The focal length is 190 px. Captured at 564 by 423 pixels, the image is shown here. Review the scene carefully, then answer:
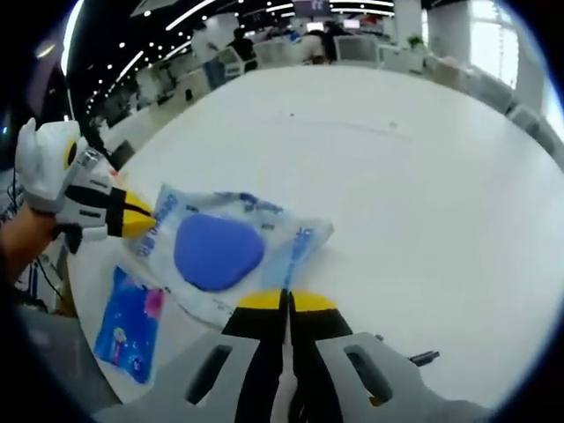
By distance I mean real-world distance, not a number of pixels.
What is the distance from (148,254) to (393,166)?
336 mm

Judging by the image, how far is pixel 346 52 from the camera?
130.7 centimetres

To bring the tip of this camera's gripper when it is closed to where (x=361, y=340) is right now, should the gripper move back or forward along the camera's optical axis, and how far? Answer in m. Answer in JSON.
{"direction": "back", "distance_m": 0.072}

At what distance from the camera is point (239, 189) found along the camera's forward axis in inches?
9.26

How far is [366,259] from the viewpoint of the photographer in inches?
5.97

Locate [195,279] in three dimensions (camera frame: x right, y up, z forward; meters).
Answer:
(-0.089, -0.070, 0.158)

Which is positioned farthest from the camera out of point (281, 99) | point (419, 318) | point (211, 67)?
point (211, 67)

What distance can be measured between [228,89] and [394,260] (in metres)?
0.791

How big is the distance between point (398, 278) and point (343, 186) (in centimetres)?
11.8

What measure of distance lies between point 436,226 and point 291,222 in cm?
15.6

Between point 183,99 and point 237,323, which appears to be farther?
point 183,99

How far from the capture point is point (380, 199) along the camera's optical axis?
18.7 centimetres

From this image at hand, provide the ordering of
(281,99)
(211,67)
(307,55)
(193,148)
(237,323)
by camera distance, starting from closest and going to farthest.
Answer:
(237,323) → (193,148) → (281,99) → (307,55) → (211,67)

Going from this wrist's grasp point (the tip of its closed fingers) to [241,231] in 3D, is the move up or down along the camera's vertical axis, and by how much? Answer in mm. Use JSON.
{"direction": "up", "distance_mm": 33}

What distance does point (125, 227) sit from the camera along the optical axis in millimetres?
142

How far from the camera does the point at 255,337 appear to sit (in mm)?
63

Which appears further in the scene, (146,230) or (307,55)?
(307,55)

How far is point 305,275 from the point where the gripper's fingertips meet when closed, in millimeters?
28

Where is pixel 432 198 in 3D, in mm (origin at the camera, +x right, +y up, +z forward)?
(173, 11, 172)

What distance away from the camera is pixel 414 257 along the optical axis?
14.0 centimetres

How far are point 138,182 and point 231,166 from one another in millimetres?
254

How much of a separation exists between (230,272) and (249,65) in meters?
2.972

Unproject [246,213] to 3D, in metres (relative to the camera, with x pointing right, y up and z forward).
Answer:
(-0.041, -0.005, 0.190)

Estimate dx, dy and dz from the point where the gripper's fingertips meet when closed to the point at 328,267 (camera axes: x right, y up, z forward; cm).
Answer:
(2.6, 0.4, 2.7)

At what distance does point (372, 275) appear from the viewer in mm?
142

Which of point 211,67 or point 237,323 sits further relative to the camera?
point 211,67

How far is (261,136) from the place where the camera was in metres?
0.311
